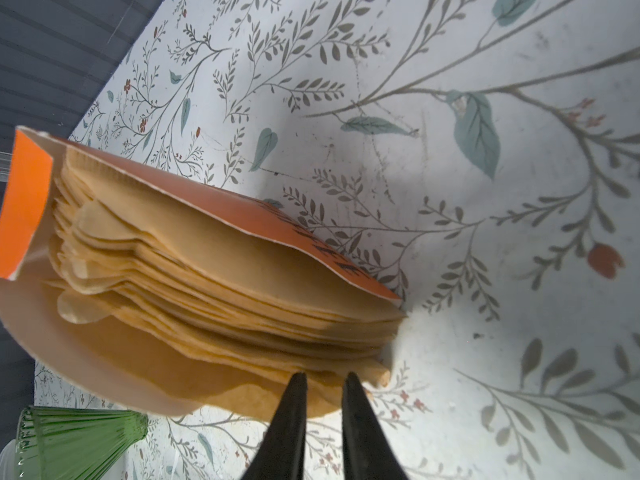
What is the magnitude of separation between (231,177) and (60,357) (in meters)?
0.14

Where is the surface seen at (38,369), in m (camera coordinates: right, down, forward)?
(-0.570, 0.246, 0.560)

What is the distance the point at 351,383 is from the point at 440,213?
0.08m

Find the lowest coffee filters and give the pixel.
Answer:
(306, 397)

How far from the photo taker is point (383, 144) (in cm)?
13.4

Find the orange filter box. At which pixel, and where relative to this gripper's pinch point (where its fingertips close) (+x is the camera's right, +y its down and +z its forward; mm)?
(21, 208), offset (-108, -59, 3)

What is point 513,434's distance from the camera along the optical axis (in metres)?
0.10

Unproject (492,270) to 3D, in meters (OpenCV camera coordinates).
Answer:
(0.069, 0.011, 0.106)

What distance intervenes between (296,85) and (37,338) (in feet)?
0.54

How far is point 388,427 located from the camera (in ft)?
0.42

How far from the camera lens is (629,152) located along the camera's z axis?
8.4 cm

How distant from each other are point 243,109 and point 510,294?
0.20 meters

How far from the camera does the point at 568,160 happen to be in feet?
0.30

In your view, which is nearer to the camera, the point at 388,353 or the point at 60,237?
the point at 60,237

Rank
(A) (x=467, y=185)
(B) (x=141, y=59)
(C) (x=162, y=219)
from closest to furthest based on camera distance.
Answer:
(C) (x=162, y=219), (A) (x=467, y=185), (B) (x=141, y=59)

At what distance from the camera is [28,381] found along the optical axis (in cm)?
58.9

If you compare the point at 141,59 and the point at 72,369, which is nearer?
the point at 72,369

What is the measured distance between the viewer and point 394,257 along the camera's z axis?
0.425 ft

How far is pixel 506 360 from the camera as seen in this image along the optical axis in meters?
0.10
